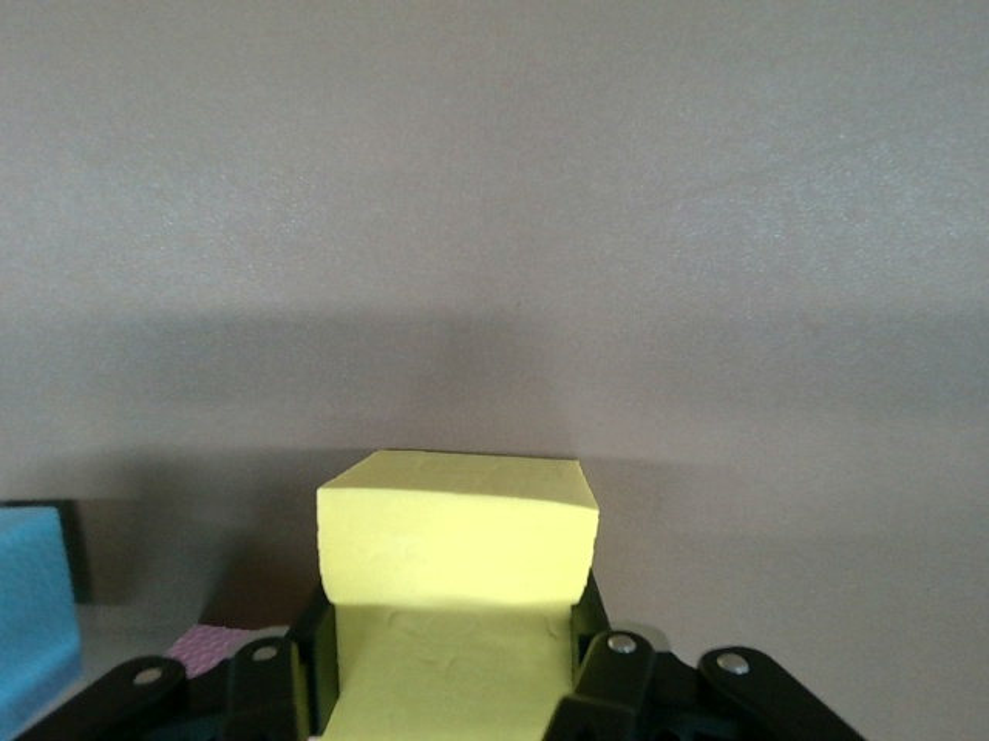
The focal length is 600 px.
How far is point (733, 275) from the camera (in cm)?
17.7
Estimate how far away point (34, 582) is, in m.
0.186
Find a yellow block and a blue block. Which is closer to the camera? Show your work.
Yellow block: at (455, 556), depth ≈ 12.6 cm
Blue block: at (39, 629), depth ≈ 18.5 cm
Depths: 12.6 < 18.5
Closer to the camera: yellow block
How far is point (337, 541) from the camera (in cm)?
12.6
